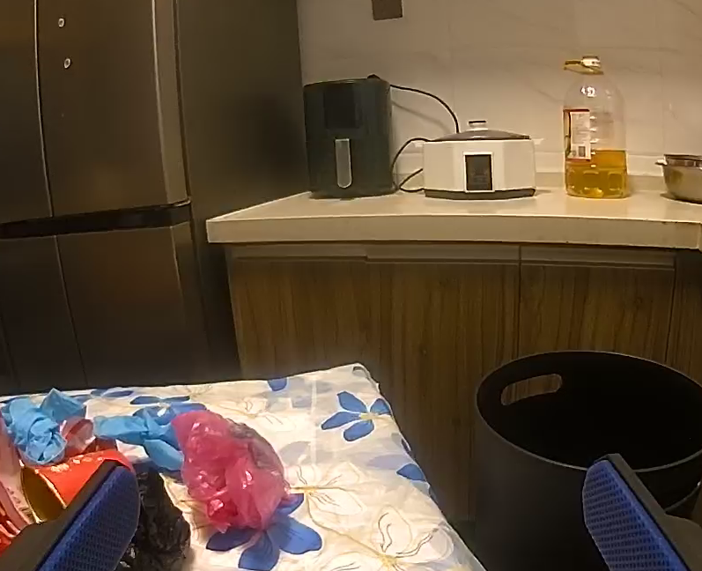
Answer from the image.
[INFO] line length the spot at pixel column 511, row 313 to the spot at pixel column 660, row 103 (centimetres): 82.5
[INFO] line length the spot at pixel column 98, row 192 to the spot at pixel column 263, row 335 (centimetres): 48.5
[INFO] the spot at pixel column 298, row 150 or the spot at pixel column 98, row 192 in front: spot at pixel column 98, row 192
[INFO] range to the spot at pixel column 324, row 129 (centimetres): 133.1
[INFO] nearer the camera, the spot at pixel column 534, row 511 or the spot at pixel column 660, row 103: spot at pixel column 534, row 511
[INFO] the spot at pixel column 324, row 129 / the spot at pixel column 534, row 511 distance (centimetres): 113.1
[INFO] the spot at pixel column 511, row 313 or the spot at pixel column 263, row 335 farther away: spot at pixel column 263, row 335
